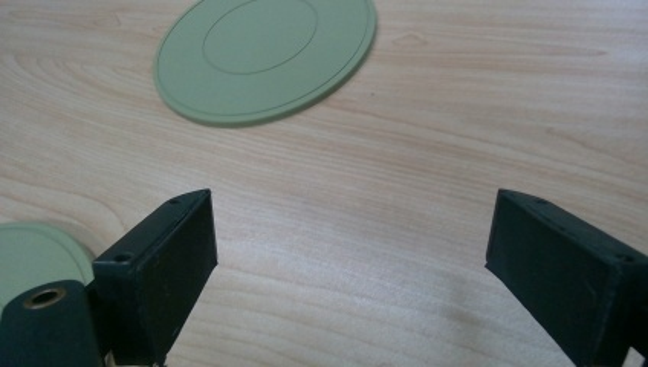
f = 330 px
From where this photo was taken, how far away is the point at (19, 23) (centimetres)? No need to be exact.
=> 32 cm
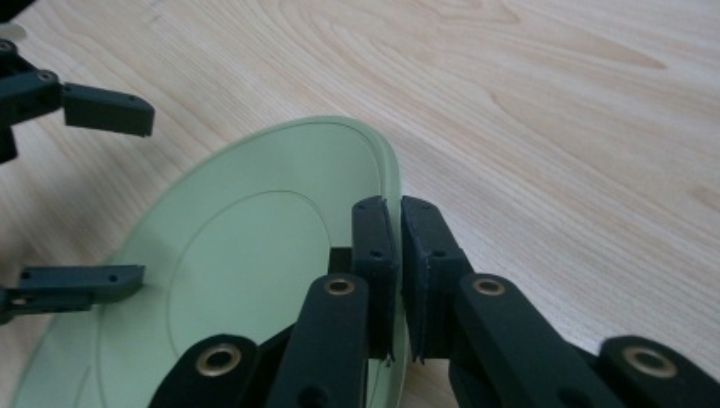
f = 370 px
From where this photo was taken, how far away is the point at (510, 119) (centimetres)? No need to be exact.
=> 17 cm
